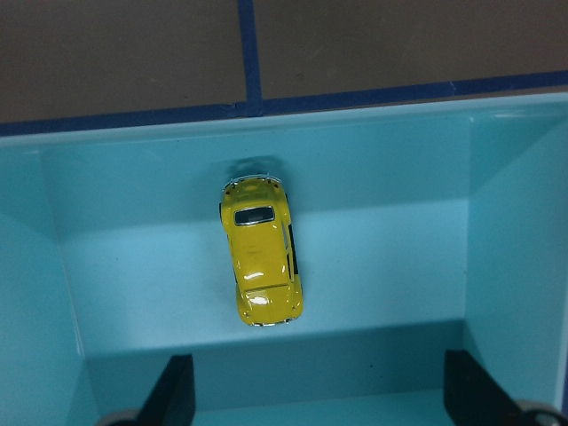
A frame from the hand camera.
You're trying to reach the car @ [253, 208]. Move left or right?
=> Left
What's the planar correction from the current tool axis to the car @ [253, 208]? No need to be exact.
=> Left: 1 inch, up: 2 inches
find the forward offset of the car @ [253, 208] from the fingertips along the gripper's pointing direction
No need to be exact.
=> 4 inches
